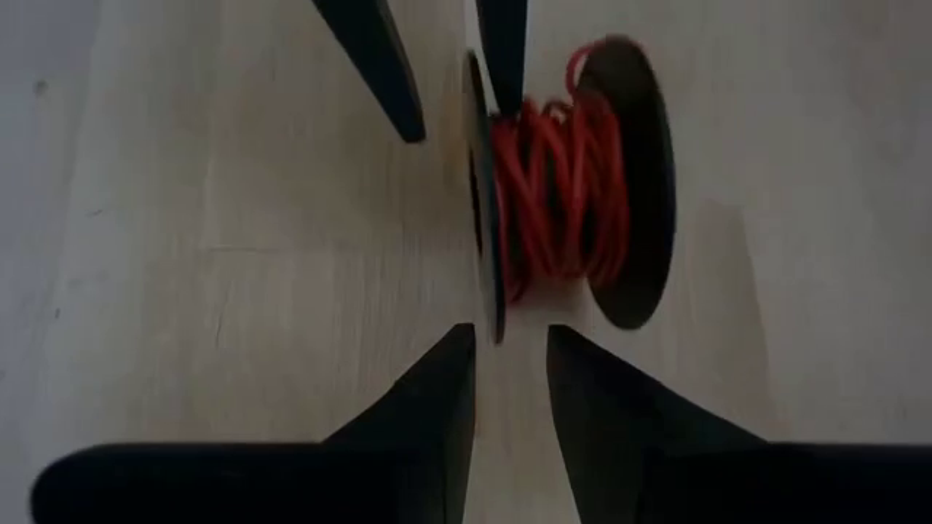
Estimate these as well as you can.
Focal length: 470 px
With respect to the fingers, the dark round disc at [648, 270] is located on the right.
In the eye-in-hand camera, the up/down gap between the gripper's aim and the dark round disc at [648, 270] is 2.0 centimetres up.
